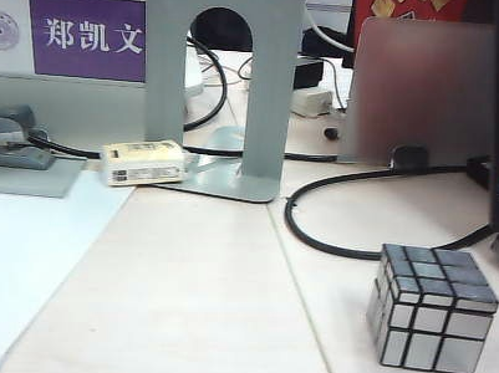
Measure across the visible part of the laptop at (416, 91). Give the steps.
Physical size ≈ 13.6 cm
Endpoints: (414, 145), (420, 20)
Size in the image = √((420 − 414)² + (145 − 20)²) = 125 px
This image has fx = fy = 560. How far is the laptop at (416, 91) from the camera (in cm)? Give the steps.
Distance from the camera = focal length × physical size ÷ size in the image = 560 × 13.6 ÷ 125 = 60.9 cm
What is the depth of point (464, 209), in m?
0.56
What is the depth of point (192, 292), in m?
0.41
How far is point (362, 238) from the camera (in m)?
0.50
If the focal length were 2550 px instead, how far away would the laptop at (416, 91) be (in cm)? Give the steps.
Distance from the camera = focal length × physical size ÷ size in the image = 2550 × 13.6 ÷ 125 = 277.4 cm
